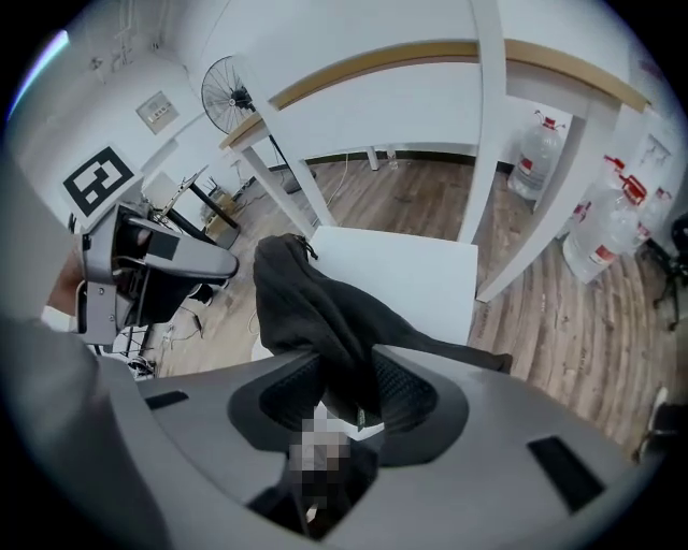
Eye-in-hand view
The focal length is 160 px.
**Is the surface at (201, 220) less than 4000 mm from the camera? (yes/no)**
yes

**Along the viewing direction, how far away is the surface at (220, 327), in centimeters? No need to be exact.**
Depth: 109 cm.

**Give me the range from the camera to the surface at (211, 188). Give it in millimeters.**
Roughly 2038 mm.

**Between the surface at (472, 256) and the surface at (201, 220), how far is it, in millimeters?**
My estimate is 3317 mm.

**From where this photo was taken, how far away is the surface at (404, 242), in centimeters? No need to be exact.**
The depth is 34 cm.

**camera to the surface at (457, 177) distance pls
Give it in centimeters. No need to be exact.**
It's roughly 96 cm from the lens.

